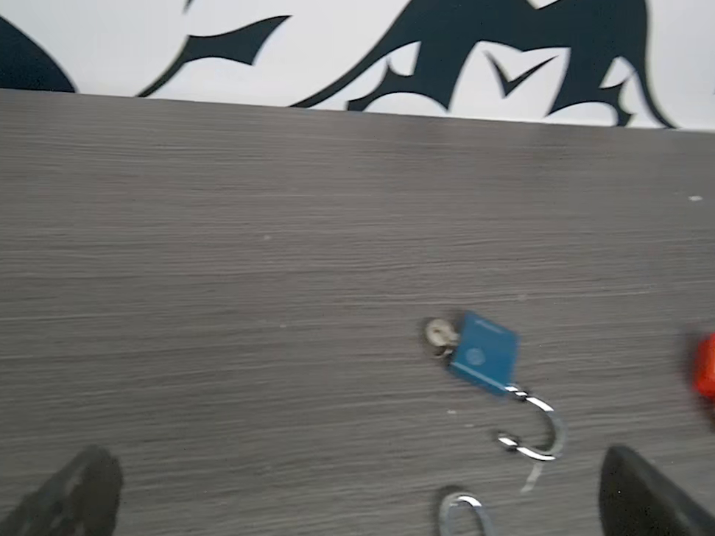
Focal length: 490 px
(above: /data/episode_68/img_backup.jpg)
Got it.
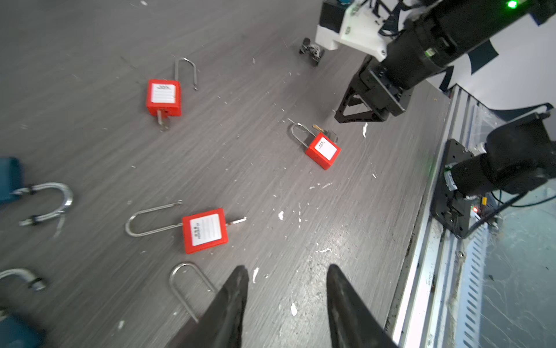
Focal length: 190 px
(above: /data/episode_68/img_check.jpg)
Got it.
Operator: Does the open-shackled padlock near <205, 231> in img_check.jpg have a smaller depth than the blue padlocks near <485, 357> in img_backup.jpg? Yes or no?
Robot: yes
